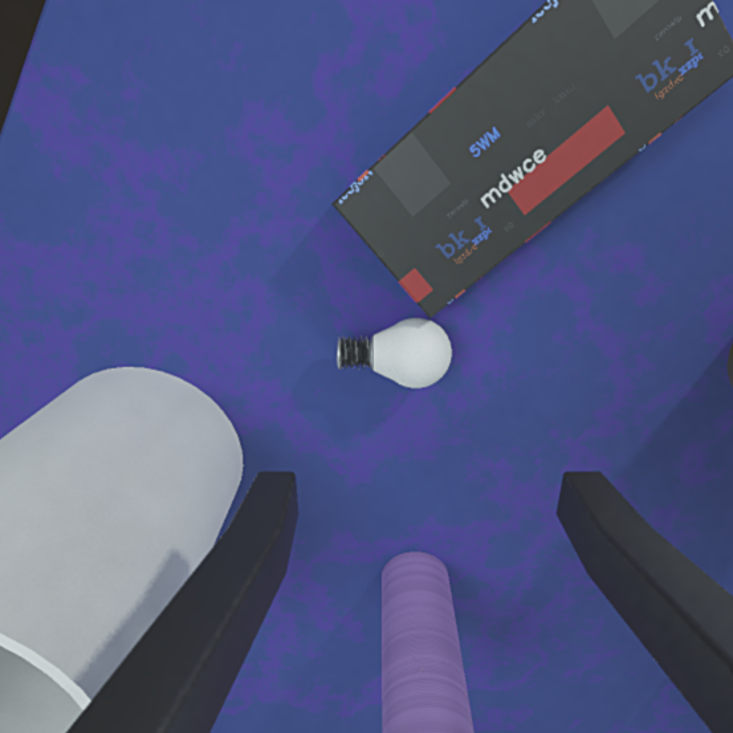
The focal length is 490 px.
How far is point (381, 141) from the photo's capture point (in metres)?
0.15

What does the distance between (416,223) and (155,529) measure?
11.1 centimetres

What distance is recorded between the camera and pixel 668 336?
174 millimetres

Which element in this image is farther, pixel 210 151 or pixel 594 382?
pixel 594 382

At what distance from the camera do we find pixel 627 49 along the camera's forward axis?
12.4 centimetres

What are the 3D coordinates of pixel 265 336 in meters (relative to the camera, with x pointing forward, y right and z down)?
(0.178, -0.037, -0.011)

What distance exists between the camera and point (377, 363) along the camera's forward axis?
0.530ft

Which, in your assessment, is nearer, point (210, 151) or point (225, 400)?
point (210, 151)

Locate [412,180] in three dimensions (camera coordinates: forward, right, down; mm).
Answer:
(137, 13, -52)

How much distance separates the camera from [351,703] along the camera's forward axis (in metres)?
0.26

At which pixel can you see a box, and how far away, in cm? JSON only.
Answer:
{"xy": [534, 133], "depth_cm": 13.2}

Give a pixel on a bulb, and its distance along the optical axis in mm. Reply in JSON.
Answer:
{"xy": [400, 353], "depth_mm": 156}

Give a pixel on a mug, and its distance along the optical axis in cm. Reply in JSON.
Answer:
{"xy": [100, 533], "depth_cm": 11.8}

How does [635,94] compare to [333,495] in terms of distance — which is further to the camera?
[333,495]

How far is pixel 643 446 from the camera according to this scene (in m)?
0.19

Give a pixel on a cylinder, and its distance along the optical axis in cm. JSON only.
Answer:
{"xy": [420, 652], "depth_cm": 17.2}

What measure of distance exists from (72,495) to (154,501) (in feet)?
0.07

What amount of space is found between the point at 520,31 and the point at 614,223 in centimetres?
6.8

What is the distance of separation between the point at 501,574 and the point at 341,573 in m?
0.07

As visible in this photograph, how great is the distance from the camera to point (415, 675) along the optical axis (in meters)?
0.17

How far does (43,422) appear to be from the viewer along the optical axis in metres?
0.15
